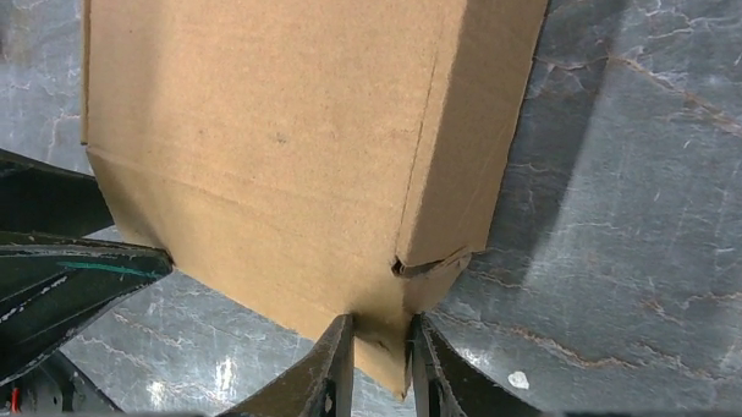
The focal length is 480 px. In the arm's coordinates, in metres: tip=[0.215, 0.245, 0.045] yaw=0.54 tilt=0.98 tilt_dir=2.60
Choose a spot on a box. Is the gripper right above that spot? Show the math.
Box: at (302, 133)
Going straight down, the gripper lands at: (381, 328)
Error right in the picture: about -0.013 m
Error up in the picture: about 0.058 m
Picture right, in the arm's axes = (cos(yaw), sin(yaw)) = (cos(0.54), sin(0.54)) = (0.858, 0.514)
Picture up, in the arm's axes = (-sin(yaw), cos(yaw)) = (-0.514, 0.858)
Move = error right * picture right + error up * picture up = -0.013 * (0.858, 0.514) + 0.058 * (-0.514, 0.858) = (-0.041, 0.043) m
New position = tip + move = (0.215, 0.245) + (-0.041, 0.043) = (0.174, 0.288) m
Length of the move = sqrt((-0.041)^2 + 0.043^2) = 0.059 m
Lined up (within 0.02 m)? 0.059 >= 0.02, so no
